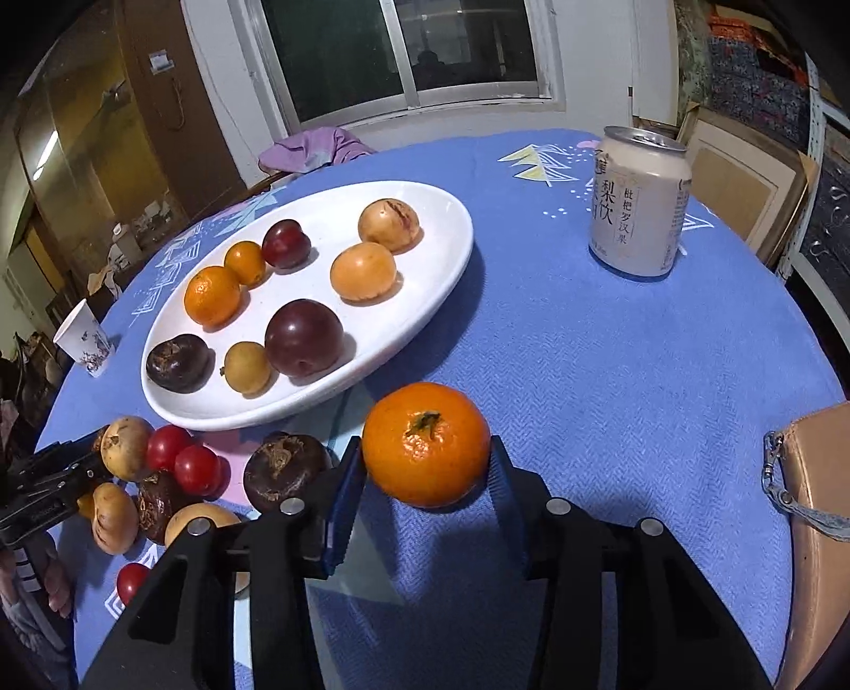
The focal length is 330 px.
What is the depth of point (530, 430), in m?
0.130
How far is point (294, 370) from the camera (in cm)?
14.6
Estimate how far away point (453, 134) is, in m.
1.026
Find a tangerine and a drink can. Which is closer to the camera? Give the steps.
Tangerine: pixel (426, 443), depth: about 9.7 cm
Drink can: pixel (638, 202), depth: about 13.7 cm
Comparison: 9.7 < 13.7
Answer: tangerine
